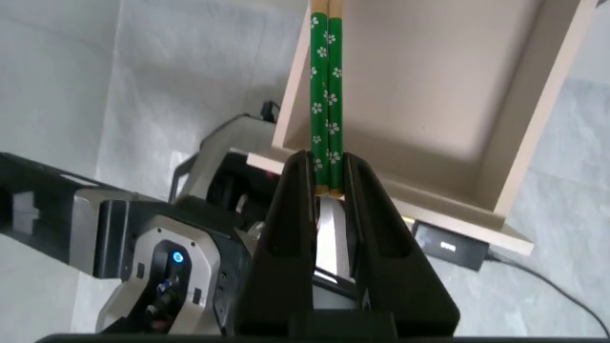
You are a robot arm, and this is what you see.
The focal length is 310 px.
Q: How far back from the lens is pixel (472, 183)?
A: 55.2 cm
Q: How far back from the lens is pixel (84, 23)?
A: 98.1 cm
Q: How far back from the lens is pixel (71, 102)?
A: 103.5 cm
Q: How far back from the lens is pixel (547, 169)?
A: 83.9 cm
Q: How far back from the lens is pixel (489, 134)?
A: 53.9 cm
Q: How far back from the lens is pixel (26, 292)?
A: 119.5 cm
